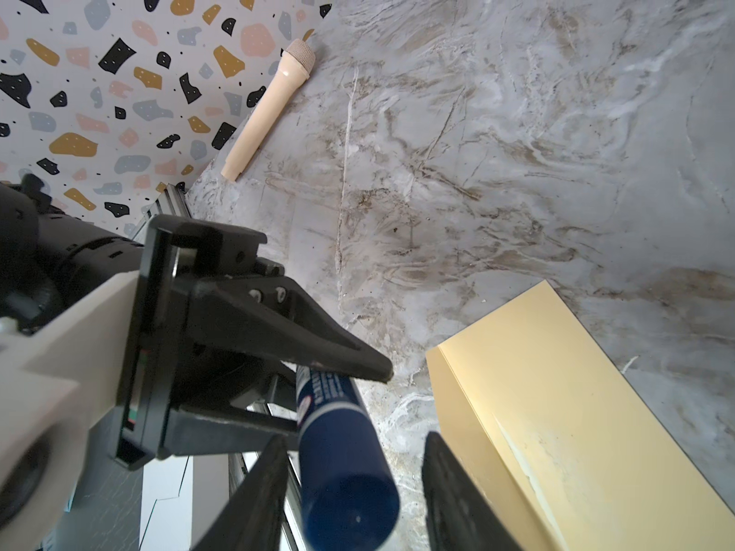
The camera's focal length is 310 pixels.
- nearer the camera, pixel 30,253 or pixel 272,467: Pixel 272,467.
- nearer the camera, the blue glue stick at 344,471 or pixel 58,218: The blue glue stick at 344,471.
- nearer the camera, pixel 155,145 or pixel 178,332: Pixel 178,332.
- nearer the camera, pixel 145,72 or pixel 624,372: Pixel 624,372.
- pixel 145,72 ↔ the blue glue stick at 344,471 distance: 66.4 centimetres.
